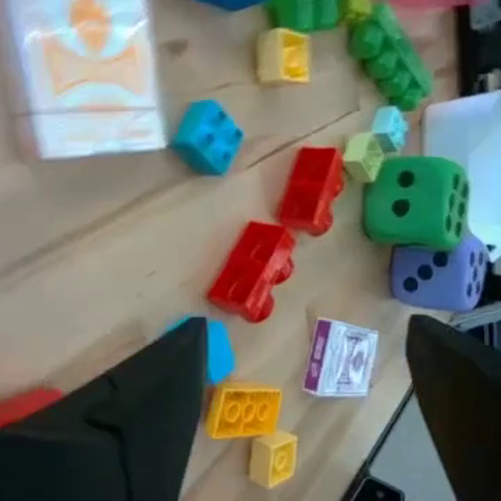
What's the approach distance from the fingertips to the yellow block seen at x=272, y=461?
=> 0.163 meters
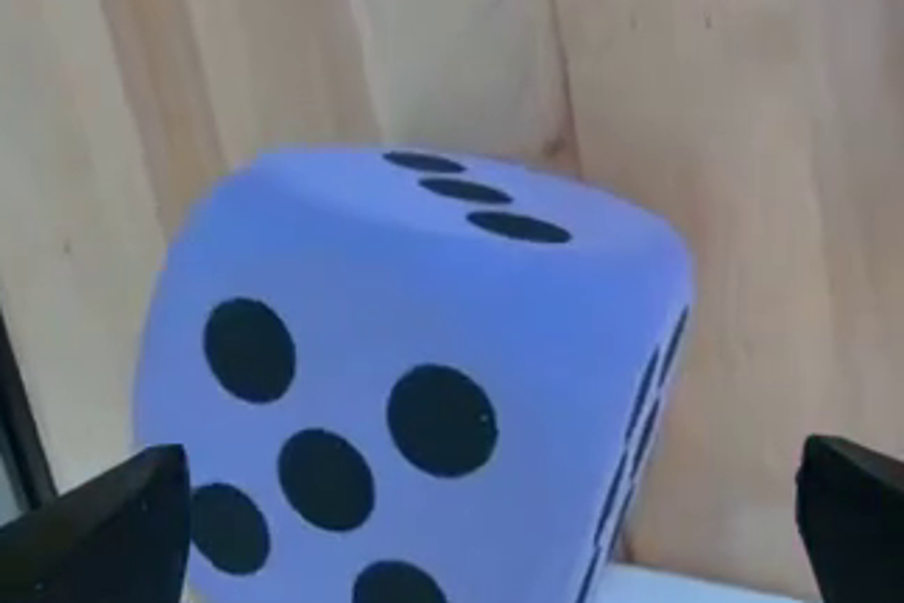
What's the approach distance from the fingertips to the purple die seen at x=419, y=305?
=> 0.025 meters
